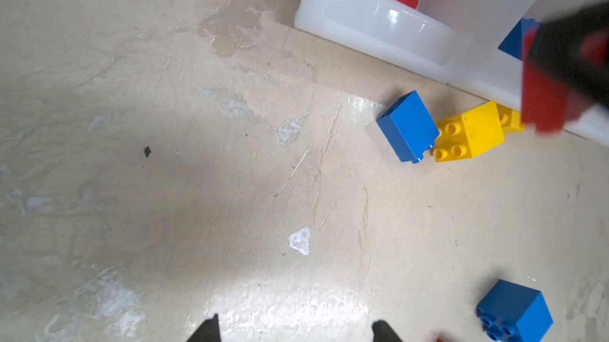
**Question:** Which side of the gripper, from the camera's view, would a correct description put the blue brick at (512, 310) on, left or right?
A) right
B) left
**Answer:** A) right

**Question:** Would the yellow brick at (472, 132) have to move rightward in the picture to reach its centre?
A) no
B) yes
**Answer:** A) no

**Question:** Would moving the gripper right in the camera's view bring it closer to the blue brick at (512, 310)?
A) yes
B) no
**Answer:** A) yes

